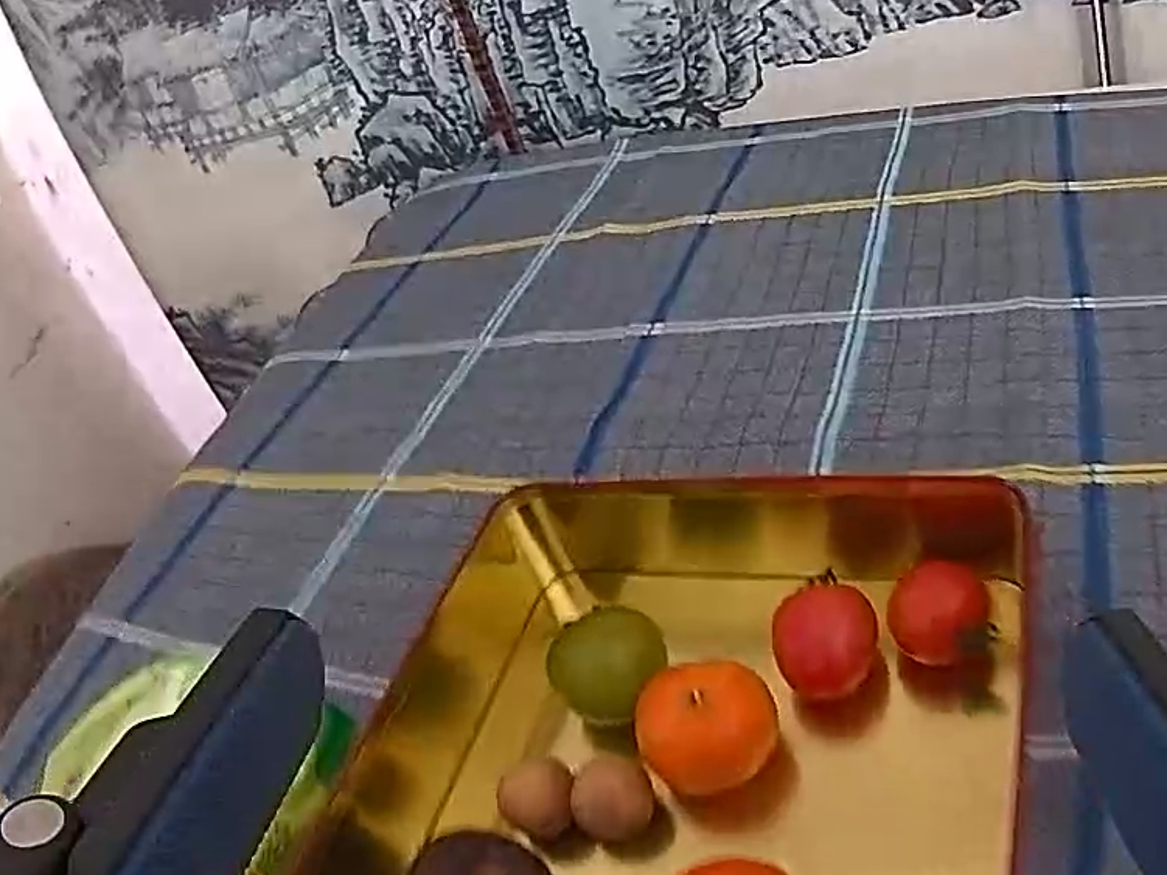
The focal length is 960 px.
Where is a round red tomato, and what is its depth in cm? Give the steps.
Location: (822, 630)
Edge pixels: (779, 666), (874, 613)
Span in pixels = √((874 − 779)² + (666 − 613)²) = 109 px
Actual span ≈ 3.2 cm
Depth = focal length × actual span ÷ span in pixels = 960 × 3.2 ÷ 109 = 28.2 cm
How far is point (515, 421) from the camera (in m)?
0.44
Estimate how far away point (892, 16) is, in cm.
69.1
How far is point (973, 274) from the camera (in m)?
0.44
